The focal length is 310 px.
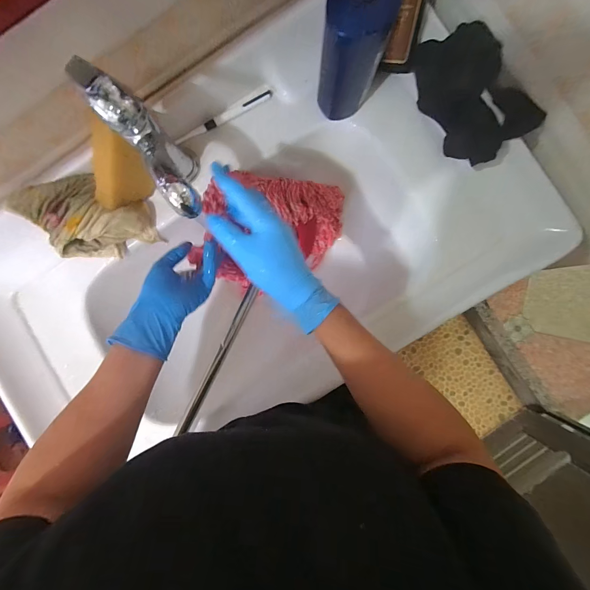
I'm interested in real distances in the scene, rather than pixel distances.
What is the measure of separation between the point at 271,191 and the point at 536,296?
1212mm

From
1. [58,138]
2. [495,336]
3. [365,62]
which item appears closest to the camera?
[365,62]

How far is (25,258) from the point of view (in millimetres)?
481

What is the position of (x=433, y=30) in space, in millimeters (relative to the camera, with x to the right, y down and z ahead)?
(189, -361, 417)

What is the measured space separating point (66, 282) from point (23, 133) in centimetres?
23.3

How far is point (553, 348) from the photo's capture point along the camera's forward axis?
3.839ft

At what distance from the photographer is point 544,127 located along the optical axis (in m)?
0.403

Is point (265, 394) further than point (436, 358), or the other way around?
point (436, 358)

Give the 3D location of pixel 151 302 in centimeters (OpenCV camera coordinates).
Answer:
(-17.5, 0.9, 37.5)

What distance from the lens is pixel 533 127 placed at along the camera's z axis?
0.400 metres

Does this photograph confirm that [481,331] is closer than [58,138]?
No

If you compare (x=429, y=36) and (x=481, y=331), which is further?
(x=481, y=331)

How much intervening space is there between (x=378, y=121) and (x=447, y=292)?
0.284 meters

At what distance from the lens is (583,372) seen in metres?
1.171

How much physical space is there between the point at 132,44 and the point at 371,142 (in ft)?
1.119

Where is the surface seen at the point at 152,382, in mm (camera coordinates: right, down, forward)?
(-166, 102, 357)

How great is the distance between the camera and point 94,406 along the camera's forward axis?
12.51 inches

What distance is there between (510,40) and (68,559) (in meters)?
0.683

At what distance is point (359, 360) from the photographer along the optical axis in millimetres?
300

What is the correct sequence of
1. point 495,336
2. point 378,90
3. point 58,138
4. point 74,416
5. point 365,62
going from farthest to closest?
1. point 495,336
2. point 378,90
3. point 58,138
4. point 365,62
5. point 74,416

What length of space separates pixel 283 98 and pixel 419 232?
0.976ft

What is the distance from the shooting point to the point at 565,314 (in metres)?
1.171

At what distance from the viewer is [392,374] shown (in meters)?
0.290
